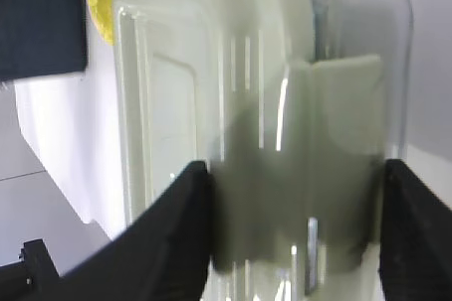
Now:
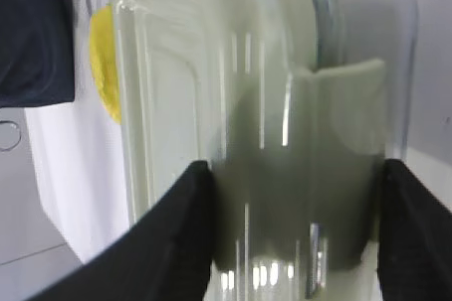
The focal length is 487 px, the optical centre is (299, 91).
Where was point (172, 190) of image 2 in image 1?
on the gripper
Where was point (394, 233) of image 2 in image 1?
on the gripper
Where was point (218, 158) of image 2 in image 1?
moved
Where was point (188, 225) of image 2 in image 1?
on the gripper
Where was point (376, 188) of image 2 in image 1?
on the gripper
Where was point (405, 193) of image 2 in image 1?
on the gripper
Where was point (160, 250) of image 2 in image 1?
on the gripper
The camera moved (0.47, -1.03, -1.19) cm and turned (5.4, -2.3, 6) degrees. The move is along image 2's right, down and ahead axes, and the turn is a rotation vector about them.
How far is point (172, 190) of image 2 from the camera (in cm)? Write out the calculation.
Same point in image 1: it moves with the camera, so can't triangulate
Depth by eye ≈ 9.9 cm
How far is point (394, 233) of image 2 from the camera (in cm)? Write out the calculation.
Same point in image 1: it moves with the camera, so can't triangulate
Depth by eye ≈ 9.7 cm
